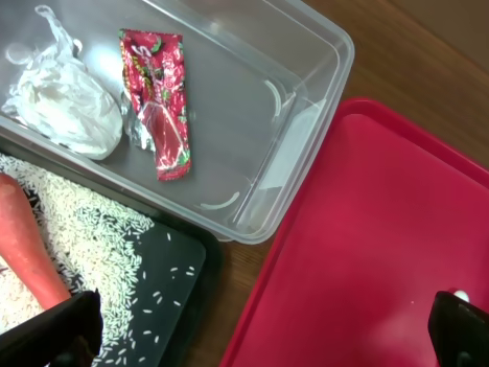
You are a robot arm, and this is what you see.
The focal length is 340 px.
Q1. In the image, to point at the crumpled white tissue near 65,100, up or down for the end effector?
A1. Up

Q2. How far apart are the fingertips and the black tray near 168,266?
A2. About 234 millimeters

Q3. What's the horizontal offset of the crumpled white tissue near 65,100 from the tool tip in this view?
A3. 157 millimeters left

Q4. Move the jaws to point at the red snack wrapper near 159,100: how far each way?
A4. 99 millimeters left, 10 millimeters up

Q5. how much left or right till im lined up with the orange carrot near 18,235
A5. 188 millimeters left

